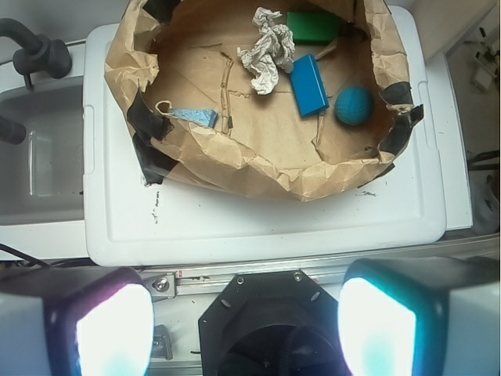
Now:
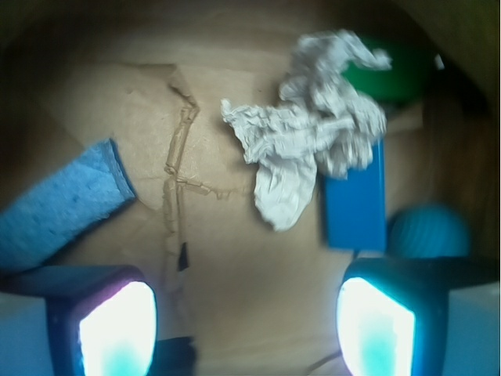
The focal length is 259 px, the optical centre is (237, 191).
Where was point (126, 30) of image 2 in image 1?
[202, 35]
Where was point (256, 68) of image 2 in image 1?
[256, 41]
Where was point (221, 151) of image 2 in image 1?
[244, 77]
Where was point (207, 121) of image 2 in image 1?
[237, 65]
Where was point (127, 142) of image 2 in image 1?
[205, 77]
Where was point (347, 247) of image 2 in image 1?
[310, 114]
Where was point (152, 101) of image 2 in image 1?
[214, 60]
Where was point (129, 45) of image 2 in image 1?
[203, 40]
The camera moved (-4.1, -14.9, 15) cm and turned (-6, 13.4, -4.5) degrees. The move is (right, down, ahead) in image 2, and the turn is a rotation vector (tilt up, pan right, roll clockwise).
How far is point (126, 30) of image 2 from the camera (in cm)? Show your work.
Match in image 1: (202, 35)
Lens distortion: too large to triangulate
Depth by eye ~ 11.8 cm
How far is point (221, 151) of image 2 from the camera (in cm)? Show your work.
Match in image 1: (244, 77)
Lens distortion: small
Corrected for the turn = (244, 77) rotated by (6, -13.4, 4.5) degrees = (192, 39)
Parallax in y = 39 - 151 = -112 px
Pixels from centre = 39 - 191 = -152 px
Depth = (focal length * move down - pixels from centre * move ahead) / parallax = (259 * (-14.9) - (-152) * 15) / (-112) = (-3859.1 - (-2280)) / (-112) = -1579.1 / (-112) = 14.1 cm
